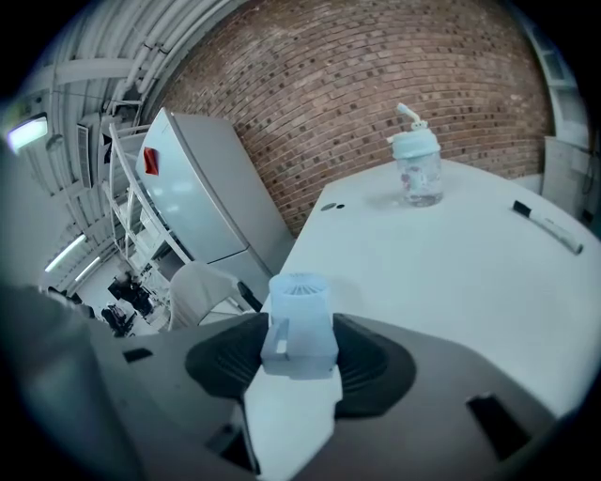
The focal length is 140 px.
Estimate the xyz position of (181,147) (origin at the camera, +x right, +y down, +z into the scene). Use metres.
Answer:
(-0.556, -0.458, 0.470)

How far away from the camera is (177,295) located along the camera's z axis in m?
0.616

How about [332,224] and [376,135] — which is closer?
[332,224]

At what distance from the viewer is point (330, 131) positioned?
2.735 ft

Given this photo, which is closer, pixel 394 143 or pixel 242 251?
pixel 394 143

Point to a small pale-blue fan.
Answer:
[299,300]

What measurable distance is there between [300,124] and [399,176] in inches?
31.56

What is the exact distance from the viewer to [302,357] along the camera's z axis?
0.242 ft

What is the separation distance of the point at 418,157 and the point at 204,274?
0.944 metres

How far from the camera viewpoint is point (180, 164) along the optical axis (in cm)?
51.8

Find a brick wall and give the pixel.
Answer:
[376, 76]

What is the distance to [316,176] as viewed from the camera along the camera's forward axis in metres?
1.039

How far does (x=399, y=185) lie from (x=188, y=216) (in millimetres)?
1026

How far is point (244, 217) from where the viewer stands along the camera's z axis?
79.1 centimetres

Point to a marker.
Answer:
[547,226]

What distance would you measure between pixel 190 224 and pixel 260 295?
0.656m

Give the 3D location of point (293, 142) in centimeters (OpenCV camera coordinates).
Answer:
(-5.6, -76.4, 92.5)

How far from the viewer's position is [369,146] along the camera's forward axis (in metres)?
0.825

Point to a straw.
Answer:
(409, 114)

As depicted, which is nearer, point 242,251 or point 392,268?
point 392,268

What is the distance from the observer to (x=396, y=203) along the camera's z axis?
319mm
